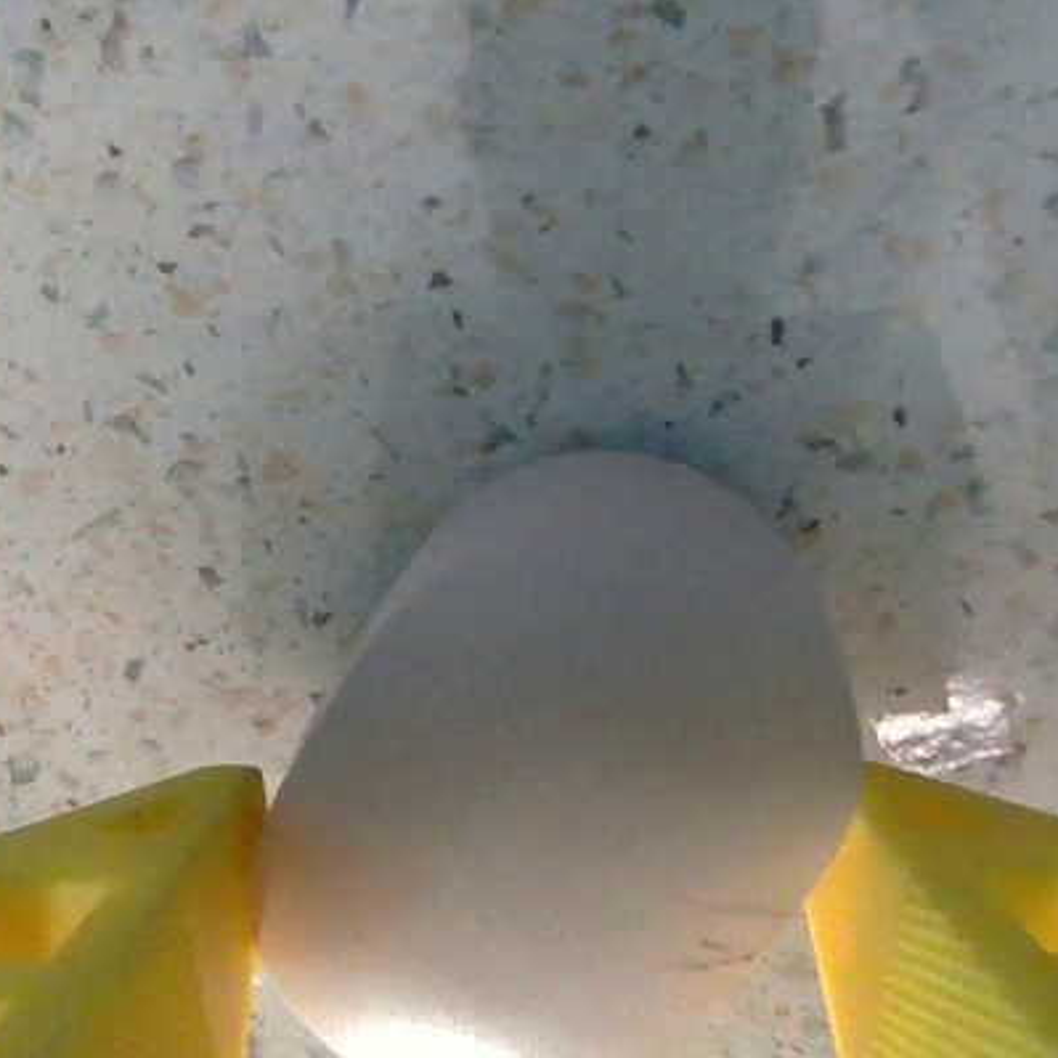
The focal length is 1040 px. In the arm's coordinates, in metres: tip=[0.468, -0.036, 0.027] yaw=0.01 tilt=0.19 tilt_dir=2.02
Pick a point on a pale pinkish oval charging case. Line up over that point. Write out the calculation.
Pale pinkish oval charging case: pixel (571, 767)
Going straight down, the gripper lands at: (536, 817)
Offset right in the picture ≈ 0.004 m
Offset up in the picture ≈ 0.017 m
Picture right, in the arm's axes = (cos(yaw), sin(yaw)) = (cos(0.01), sin(0.01)) = (1.000, 0.010)
Picture up, in the arm's axes = (-sin(yaw), cos(yaw)) = (-0.010, 1.000)
Move = offset right × picture right + offset up × picture up = 0.004 × (1.000, 0.010) + 0.017 × (-0.010, 1.000) = (0.004, 0.017) m
Target = tip + move = (0.468, -0.036) + (0.004, 0.017) = (0.472, -0.019) m
Length of the move = √(0.004² + 0.017²) = 0.017 m
Already lined up (within 0.02 m)? 0.017 < 0.02, so yes
